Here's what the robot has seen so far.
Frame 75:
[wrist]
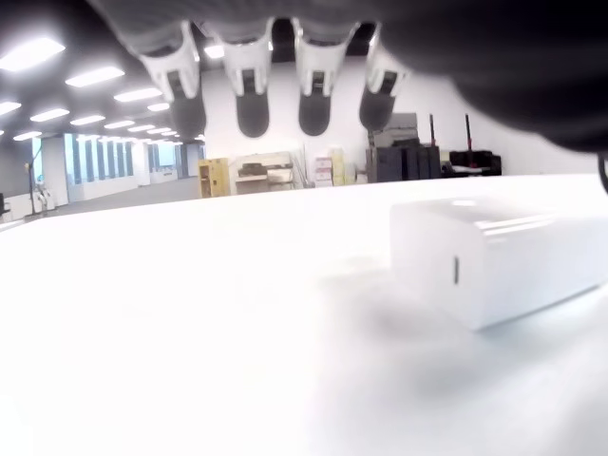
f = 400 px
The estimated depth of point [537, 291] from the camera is 8 cm.
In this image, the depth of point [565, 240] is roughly 8 cm.
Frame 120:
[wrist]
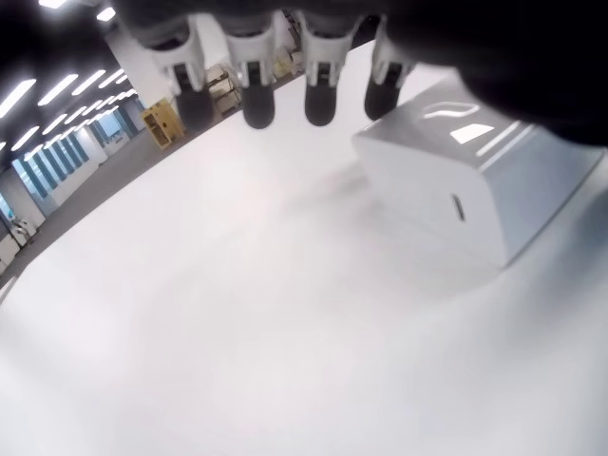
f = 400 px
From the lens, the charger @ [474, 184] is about 6 cm away.
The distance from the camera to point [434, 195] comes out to 8 cm.
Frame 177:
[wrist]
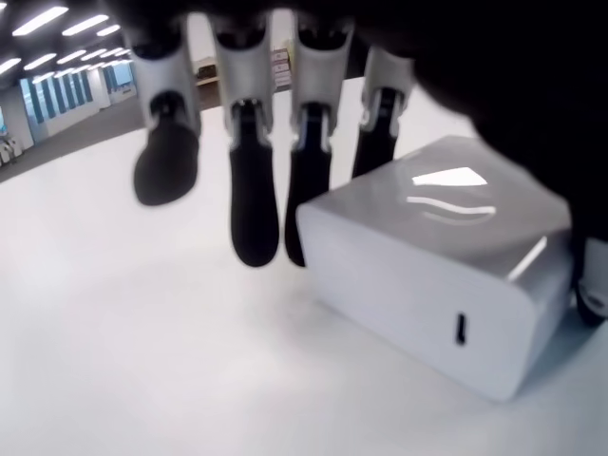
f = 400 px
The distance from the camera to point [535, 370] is 6 cm.
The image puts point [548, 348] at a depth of 6 cm.
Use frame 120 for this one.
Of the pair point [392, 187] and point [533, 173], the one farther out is point [392, 187].
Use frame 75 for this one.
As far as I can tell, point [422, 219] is 10 cm from the camera.
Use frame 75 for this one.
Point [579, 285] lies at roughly 8 cm from the camera.
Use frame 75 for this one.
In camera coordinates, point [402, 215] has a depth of 11 cm.
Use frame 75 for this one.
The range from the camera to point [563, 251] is 8 cm.
